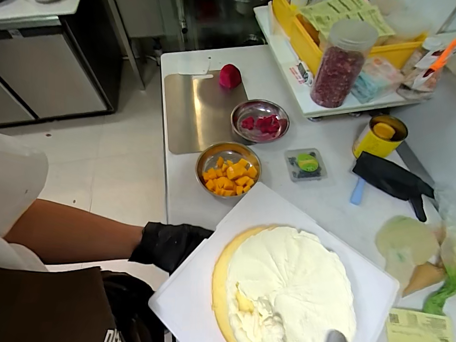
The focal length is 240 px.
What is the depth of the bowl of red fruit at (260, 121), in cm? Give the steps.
Edge pixels: (230, 122), (289, 122)
Actual size ~ 19.8 cm
Size in the image = 289 - 230 = 59 px
Distance = focal length * actual size / size in the image = 240 * 19.8 / 59 = 80.5 cm
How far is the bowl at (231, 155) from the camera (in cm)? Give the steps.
Edge pixels: (195, 166), (261, 166)
Actual size ~ 19.6 cm
Size in the image = 261 - 195 = 66 px
Distance = focal length * actual size / size in the image = 240 * 19.6 / 66 = 71.3 cm
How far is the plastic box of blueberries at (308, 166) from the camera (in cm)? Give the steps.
Edge pixels: (286, 165), (324, 165)
Actual size ~ 11.2 cm
Size in the image = 324 - 286 = 38 px
Distance = focal length * actual size / size in the image = 240 * 11.2 / 38 = 70.7 cm
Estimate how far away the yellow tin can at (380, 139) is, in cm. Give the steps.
Edge pixels: (395, 117), (357, 158)
Actual size ~ 16.4 cm
Size in the image = sqrt((395 - 357)**2 + (158 - 117)**2) = 56 px
Distance = focal length * actual size / size in the image = 240 * 16.4 / 56 = 70.3 cm
